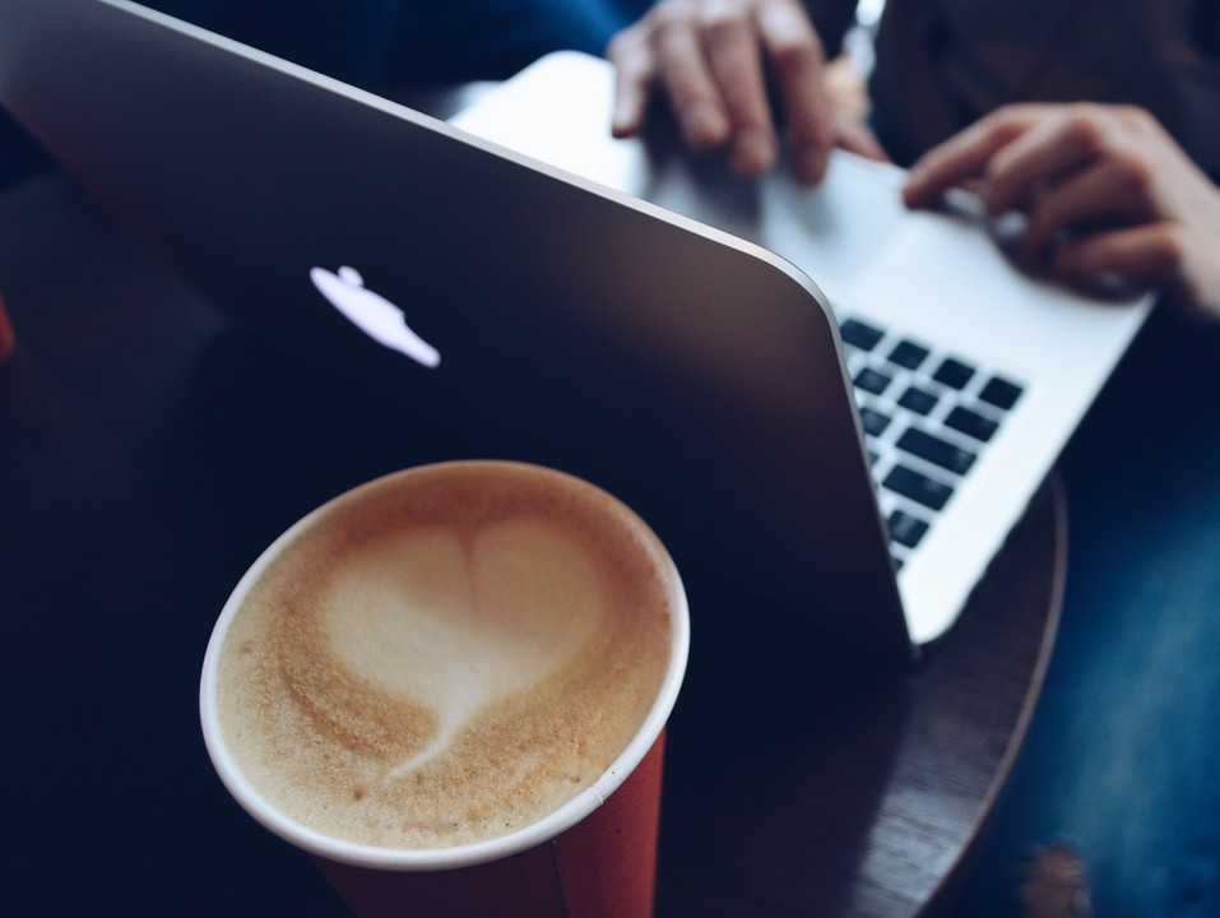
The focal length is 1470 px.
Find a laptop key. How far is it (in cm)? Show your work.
Pixel: (936, 450)
Endpoints: (900, 436), (973, 464)
Span in pixels = √((973 - 900)² + (464 - 436)²) = 78 px
True span ≈ 2.2 cm
Depth = focal length × true span / span in pixels = 1470 × 2.2 / 78 = 41.5 cm
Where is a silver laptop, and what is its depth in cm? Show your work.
Pixel: (898, 318)
Endpoints: (546, 58), (1051, 460)
Span in pixels = √((1051 - 546)² + (460 - 58)²) = 645 px
True span ≈ 20.1 cm
Depth = focal length × true span / span in pixels = 1470 × 20.1 / 645 = 45.8 cm
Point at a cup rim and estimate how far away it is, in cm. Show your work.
Pixel: (471, 849)
Endpoints: (207, 746), (681, 681)
Span in pixels = √((681 - 207)² + (746 - 681)²) = 478 px
True span ≈ 9.2 cm
Depth = focal length × true span / span in pixels = 1470 × 9.2 / 478 = 28.3 cm
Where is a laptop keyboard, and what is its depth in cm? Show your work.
Pixel: (921, 422)
Endpoints: (900, 568), (910, 338)
Span in pixels = √((910 - 900)² + (568 - 338)²) = 230 px
True span ≈ 6.6 cm
Depth = focal length × true span / span in pixels = 1470 × 6.6 / 230 = 42.2 cm
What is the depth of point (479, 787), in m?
0.295
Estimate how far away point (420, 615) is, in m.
0.319
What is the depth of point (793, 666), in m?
0.362
